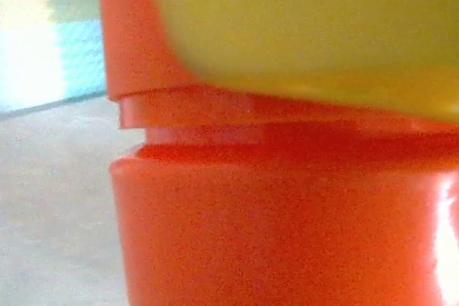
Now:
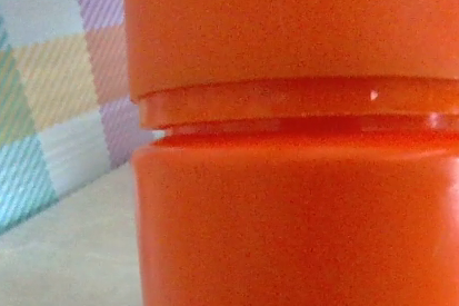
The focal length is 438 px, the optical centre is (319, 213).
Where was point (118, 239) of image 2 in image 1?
hidden
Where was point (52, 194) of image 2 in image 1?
hidden
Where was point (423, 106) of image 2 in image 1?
moved
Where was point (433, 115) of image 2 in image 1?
moved
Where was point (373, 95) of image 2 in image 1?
moved
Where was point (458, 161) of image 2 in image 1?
moved
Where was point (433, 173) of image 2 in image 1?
moved
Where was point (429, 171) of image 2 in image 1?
moved
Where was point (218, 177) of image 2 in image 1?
moved
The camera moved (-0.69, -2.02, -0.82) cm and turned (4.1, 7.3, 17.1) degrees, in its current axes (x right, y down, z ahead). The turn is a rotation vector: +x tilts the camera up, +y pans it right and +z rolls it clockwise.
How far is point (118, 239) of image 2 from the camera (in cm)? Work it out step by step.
Same point in image 1: hidden, so can't triangulate
Estimated depth ≈ 46.1 cm
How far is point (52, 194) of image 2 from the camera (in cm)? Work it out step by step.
Same point in image 1: hidden, so can't triangulate
Estimated depth ≈ 50.7 cm
